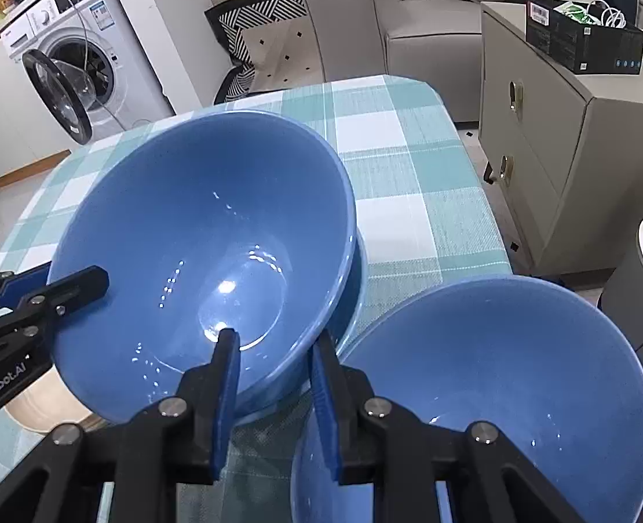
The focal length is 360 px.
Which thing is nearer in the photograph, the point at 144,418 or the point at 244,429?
the point at 144,418

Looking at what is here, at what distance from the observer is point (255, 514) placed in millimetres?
183

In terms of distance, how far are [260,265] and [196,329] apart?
0.06 m

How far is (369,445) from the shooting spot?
0.250 ft

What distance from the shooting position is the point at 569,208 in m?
0.45

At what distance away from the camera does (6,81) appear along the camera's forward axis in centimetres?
106.4

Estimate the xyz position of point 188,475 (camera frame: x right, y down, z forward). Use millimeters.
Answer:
(-28, 49, 66)

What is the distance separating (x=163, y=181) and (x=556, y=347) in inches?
9.85

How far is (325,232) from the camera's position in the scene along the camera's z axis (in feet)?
0.57

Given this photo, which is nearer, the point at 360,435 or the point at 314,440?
the point at 360,435

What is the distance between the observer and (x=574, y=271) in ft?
1.88

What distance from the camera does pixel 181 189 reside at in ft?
0.69

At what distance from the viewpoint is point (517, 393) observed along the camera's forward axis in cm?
17.2

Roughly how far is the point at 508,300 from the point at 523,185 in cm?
56.0

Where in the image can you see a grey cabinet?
(581, 140)

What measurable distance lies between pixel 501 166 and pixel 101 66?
1.40 meters

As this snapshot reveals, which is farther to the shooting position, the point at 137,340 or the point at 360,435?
the point at 137,340

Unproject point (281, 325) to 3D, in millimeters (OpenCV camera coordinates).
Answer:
(-21, 35, 191)
